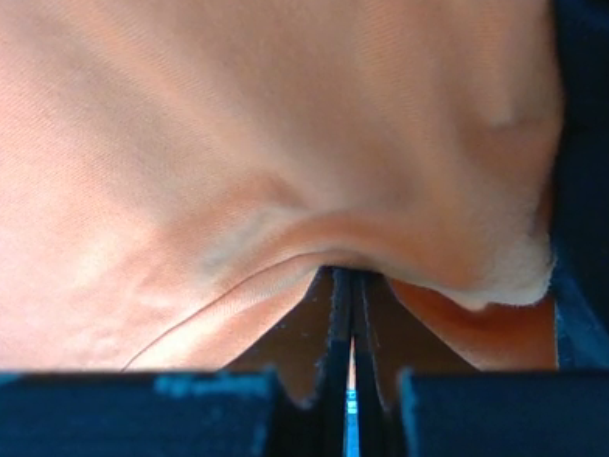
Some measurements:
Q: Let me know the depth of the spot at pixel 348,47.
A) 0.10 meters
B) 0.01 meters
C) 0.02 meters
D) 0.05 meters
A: A
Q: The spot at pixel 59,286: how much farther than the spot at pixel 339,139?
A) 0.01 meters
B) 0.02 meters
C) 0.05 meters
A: C
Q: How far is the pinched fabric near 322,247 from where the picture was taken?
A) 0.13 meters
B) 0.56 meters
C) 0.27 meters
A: A
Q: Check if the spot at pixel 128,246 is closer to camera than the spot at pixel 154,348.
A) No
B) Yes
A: B
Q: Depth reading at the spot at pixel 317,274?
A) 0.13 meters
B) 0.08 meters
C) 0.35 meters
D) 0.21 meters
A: A
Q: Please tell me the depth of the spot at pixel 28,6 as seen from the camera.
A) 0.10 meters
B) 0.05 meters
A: A
